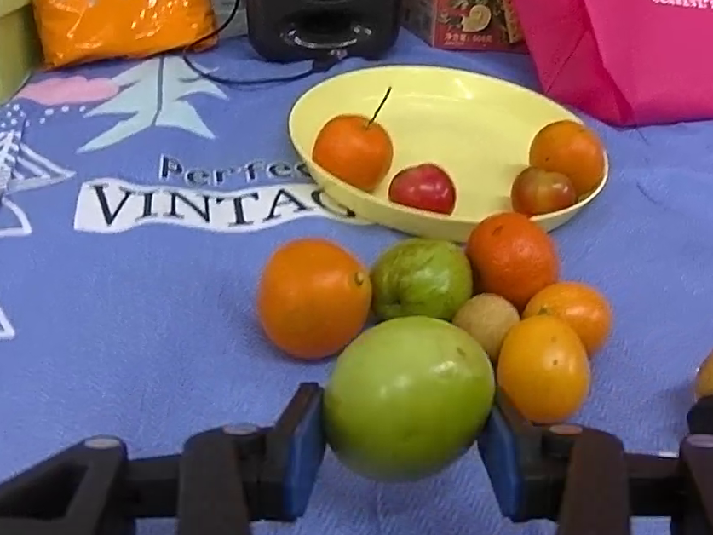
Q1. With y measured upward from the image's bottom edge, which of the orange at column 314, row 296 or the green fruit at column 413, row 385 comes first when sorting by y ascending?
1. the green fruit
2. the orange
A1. 1

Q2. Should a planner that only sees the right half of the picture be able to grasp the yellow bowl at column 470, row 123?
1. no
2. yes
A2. 2

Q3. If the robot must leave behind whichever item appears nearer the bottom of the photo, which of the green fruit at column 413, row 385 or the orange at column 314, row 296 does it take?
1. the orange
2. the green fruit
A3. 1

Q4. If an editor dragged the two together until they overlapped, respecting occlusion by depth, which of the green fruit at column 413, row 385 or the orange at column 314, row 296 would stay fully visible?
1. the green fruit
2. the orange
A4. 1

